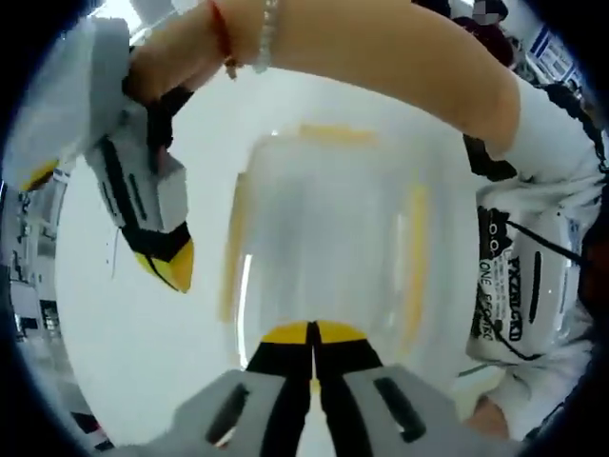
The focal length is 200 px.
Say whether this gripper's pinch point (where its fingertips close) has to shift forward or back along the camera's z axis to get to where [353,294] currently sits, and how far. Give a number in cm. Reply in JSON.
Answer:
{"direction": "forward", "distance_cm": 7.4}

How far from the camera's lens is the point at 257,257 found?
0.696 ft

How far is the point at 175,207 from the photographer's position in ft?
0.264

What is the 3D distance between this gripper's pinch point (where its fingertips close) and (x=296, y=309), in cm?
8.3

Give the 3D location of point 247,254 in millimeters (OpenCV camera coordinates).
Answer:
(-68, 30, 213)

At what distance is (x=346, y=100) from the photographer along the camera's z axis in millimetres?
247

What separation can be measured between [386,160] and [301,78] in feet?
0.648

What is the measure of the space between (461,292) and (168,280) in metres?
0.299

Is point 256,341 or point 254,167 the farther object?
point 254,167

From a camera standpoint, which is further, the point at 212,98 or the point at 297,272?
the point at 212,98

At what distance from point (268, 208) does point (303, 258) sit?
6.8 centimetres

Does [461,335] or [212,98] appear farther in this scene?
[212,98]

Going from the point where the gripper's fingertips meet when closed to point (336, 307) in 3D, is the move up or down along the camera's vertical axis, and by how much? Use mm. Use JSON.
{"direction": "down", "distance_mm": 32}

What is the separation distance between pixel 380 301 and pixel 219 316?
182mm

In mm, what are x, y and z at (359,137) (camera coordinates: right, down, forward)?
(63, -115, 233)

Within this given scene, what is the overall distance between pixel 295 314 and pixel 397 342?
0.120m

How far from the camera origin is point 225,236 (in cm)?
21.9

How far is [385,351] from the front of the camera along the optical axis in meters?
0.182

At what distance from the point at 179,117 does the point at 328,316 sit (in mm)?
396

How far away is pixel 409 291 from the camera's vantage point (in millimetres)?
194

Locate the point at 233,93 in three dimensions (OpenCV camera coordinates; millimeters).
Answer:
(-128, -225, 266)

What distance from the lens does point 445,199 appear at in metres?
0.211

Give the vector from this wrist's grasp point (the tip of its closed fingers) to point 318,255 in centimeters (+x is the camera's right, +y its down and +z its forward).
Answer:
(1.1, -2.1, 8.4)

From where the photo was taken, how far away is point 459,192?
211 millimetres

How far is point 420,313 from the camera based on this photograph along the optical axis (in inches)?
7.40
